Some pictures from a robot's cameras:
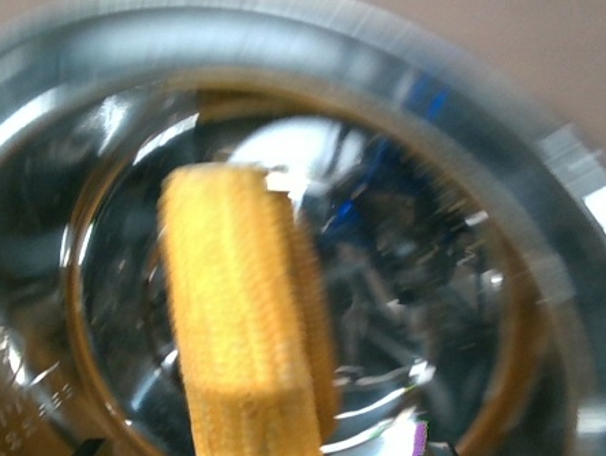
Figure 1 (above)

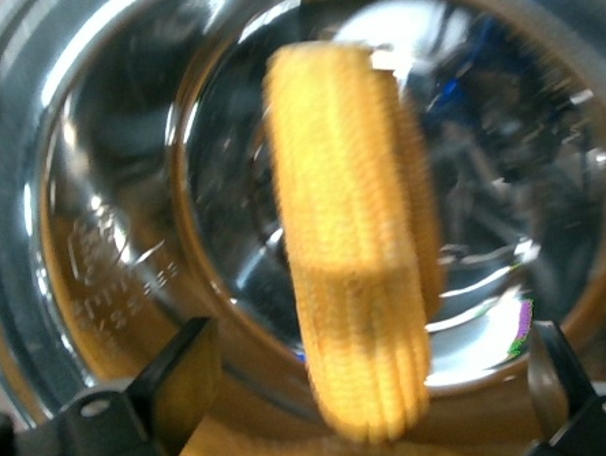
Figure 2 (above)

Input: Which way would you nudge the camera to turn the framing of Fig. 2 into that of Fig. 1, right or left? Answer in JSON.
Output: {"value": "right"}
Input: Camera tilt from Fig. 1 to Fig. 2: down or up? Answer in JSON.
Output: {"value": "down"}
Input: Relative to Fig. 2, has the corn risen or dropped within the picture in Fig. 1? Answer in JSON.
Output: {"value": "dropped"}
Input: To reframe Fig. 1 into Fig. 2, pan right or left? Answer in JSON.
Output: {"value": "left"}
